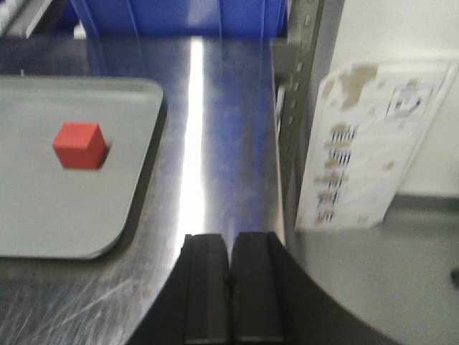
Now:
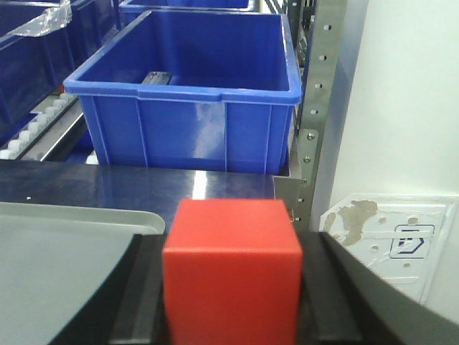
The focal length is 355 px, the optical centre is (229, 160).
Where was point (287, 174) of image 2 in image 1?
[285, 37]
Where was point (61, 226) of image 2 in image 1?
[61, 99]
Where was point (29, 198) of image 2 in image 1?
[22, 70]
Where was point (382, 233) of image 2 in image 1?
[380, 96]
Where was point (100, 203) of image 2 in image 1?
[95, 76]
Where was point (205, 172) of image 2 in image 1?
[199, 40]
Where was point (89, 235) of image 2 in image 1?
[90, 107]
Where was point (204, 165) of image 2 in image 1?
[198, 32]
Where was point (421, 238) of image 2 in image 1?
[418, 99]
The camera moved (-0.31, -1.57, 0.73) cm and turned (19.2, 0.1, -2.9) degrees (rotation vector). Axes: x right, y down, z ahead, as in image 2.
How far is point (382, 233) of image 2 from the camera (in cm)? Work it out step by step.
Same point in image 1: (380, 96)
Lens distortion: small
Corrected for the turn = (380, 96) rotated by (-19.2, -0.1, 2.9) degrees = (379, 224)
Shift in y = 224 − 233 = -9 px, too small to triangulate
Estimated depth ≈ 86.1 cm
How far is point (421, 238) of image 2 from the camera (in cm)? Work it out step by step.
Same point in image 1: (418, 99)
Lens distortion: small
Corrected for the turn = (418, 99) rotated by (-19.2, -0.1, 2.9) degrees = (418, 229)
Shift in y = 229 − 238 = -9 px, too small to triangulate
Estimated depth ≈ 86.7 cm
